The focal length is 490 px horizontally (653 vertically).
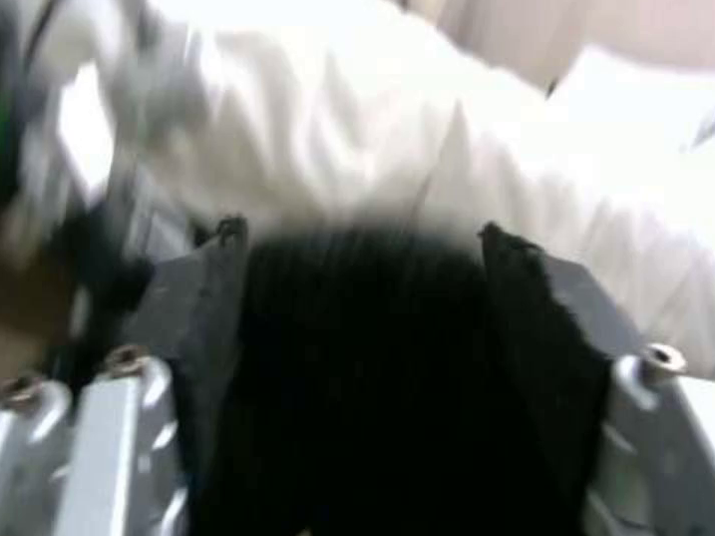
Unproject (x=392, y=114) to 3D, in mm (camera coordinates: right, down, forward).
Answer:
(38, -131, 551)

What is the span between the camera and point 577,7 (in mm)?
2349

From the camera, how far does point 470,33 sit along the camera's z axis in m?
3.17

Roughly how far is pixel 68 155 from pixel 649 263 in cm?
73.2

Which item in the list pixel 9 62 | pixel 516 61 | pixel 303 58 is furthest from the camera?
pixel 516 61

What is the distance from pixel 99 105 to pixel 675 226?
77.5cm

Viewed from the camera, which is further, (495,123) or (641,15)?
(641,15)

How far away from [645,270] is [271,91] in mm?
546

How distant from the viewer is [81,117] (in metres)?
0.19

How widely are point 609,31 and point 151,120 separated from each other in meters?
2.40

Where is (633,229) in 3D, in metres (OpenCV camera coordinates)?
(0.377, -0.040, 0.685)

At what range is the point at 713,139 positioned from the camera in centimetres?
150.0

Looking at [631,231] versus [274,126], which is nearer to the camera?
[274,126]

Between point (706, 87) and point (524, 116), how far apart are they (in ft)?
4.42

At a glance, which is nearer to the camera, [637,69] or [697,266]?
[697,266]

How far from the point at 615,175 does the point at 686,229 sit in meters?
0.14

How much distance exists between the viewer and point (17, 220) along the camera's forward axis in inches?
7.48

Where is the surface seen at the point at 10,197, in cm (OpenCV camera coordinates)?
(-13.9, -2.1, 18.5)

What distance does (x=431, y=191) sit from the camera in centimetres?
58.1

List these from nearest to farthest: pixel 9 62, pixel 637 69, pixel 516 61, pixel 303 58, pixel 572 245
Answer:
pixel 9 62 → pixel 303 58 → pixel 572 245 → pixel 637 69 → pixel 516 61

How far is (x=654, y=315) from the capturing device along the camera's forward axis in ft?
2.34

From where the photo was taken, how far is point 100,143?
0.653ft

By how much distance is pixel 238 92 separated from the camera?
1.646ft
